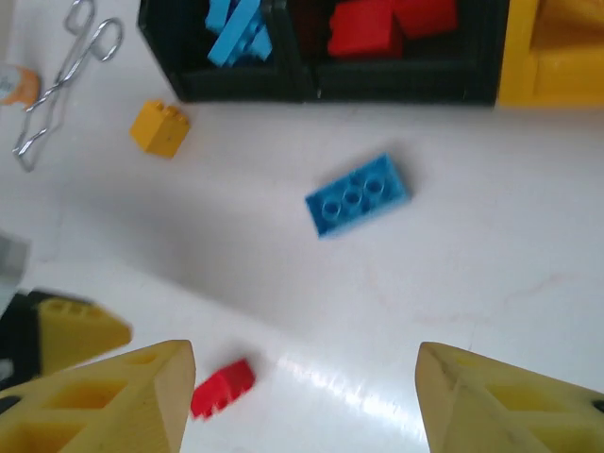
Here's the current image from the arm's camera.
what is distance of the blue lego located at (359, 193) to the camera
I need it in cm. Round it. Roughly 24 centimeters.
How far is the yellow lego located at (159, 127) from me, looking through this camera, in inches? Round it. 13 inches from the camera.
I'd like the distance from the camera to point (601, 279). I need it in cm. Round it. About 20 centimeters from the camera.
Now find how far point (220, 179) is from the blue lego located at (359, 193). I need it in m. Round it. Around 0.14 meters, point to point.
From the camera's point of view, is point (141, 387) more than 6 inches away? no
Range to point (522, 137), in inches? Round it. 8 inches from the camera.
